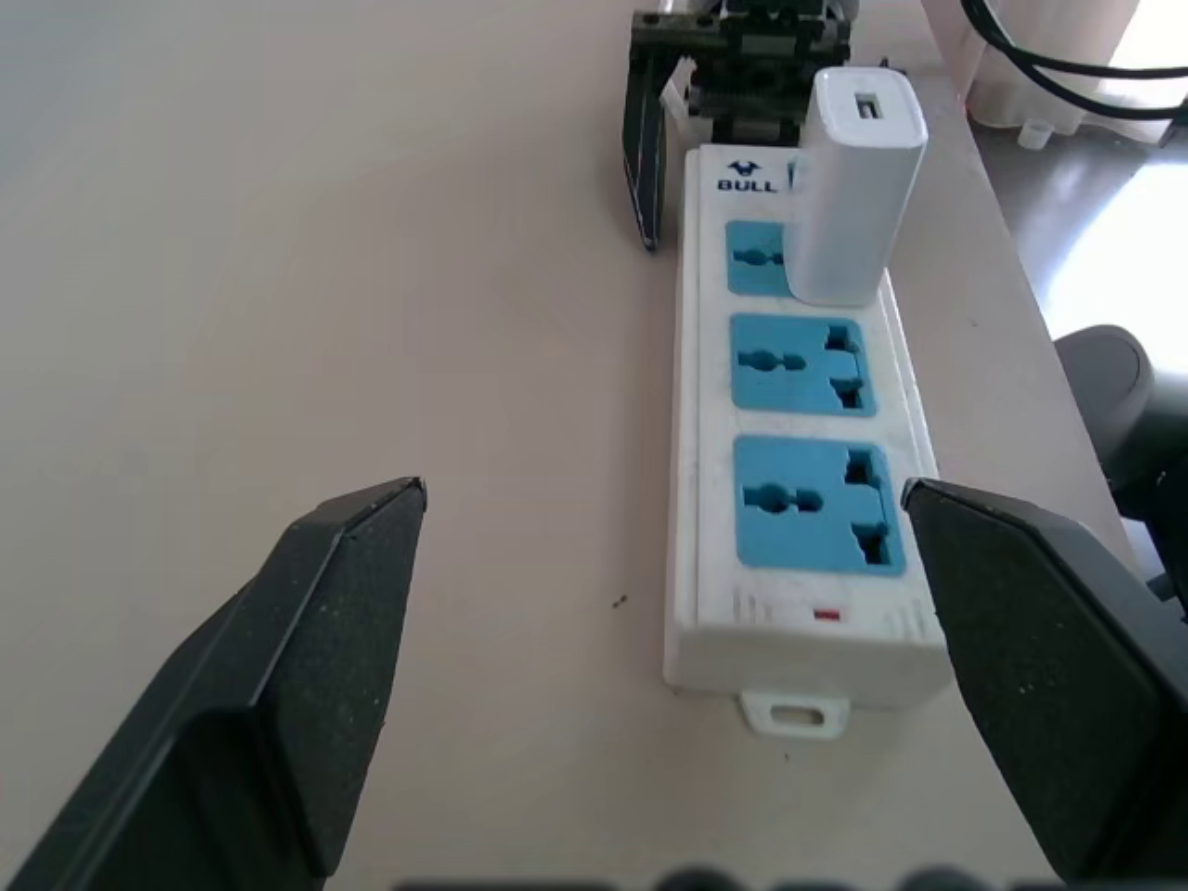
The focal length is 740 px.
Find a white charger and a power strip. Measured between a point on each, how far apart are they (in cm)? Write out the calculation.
White charger: at (864, 140), depth ~ 15.7 cm
Power strip: at (799, 613), depth ~ 13.7 cm
Difference across the image ~ 10.0 cm
Depth difference = 15.7 - 13.7 = 2.0 cm
Distance = sqrt(difference across the image**2 + depth difference**2) = sqrt(10.0**2 + 2.0**2) = 10.2 cm
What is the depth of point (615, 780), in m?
0.156
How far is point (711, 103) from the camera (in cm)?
26.3
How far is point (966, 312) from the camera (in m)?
0.243
